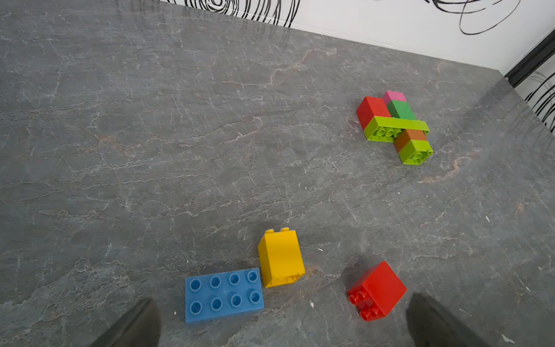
1. What's the camera depth reading for the blue brick near (x=223, y=295)?
0.232 metres.
2. When you look at this picture and think about how far things are from the camera, which would you say is nearer, point (x=319, y=337) or point (x=296, y=228)?
Point (x=319, y=337).
3. Please give distance of point (x=253, y=159) from the blue brick near (x=223, y=295).
0.152 metres.
4. Of point (x=67, y=140) and point (x=384, y=174), which has the smaller depth?
Point (x=67, y=140).
5. From where the camera is, is point (x=143, y=293) the more distant one compared to point (x=458, y=265)?
No.
6. i need the depth for point (x=253, y=159)
0.335 metres.
7. how far is it point (x=458, y=265) to point (x=67, y=140)
0.468 metres.
